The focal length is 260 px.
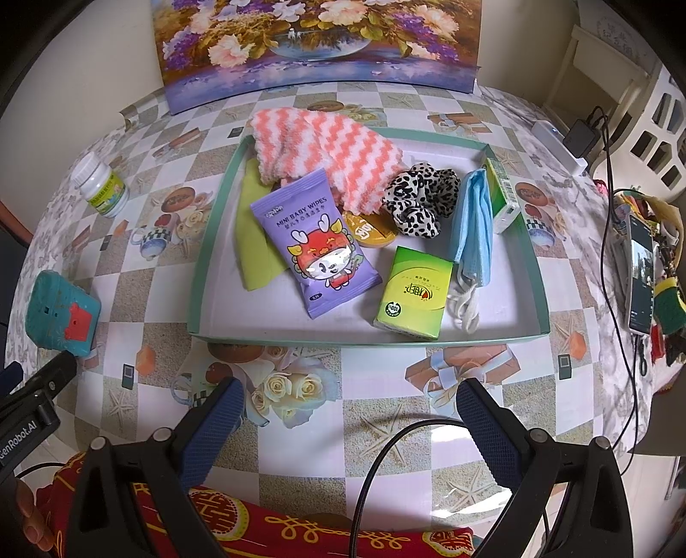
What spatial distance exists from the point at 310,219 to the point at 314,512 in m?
0.225

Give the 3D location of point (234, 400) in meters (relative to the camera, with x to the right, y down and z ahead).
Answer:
(-0.046, 0.040, 0.094)

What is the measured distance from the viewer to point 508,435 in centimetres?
6.5

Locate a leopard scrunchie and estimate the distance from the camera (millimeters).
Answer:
[419, 202], 213 millimeters

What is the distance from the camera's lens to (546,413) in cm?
17.7

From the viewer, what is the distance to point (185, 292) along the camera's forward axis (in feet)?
0.723

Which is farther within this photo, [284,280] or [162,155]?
[162,155]

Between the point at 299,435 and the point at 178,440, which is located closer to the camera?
the point at 178,440

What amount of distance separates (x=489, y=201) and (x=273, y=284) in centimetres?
18.9

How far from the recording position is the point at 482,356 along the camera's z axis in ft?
0.648

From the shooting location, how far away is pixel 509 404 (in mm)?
183

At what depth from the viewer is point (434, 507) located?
15.6cm

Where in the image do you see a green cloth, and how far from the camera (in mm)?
(252,244), 204 mm

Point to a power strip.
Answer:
(557, 144)

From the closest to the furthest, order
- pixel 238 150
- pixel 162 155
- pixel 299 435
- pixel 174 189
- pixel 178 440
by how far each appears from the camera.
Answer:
1. pixel 178 440
2. pixel 299 435
3. pixel 238 150
4. pixel 174 189
5. pixel 162 155

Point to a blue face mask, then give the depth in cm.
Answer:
(473, 222), 17.8 cm

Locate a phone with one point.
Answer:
[641, 279]

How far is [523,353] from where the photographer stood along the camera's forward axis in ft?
0.646

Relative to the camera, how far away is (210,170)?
274mm

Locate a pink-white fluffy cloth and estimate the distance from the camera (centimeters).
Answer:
(331, 159), 18.5 centimeters

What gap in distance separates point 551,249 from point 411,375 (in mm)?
223

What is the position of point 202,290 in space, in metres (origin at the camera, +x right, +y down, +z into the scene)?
(-0.126, -0.010, 0.204)

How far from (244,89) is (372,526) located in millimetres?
632
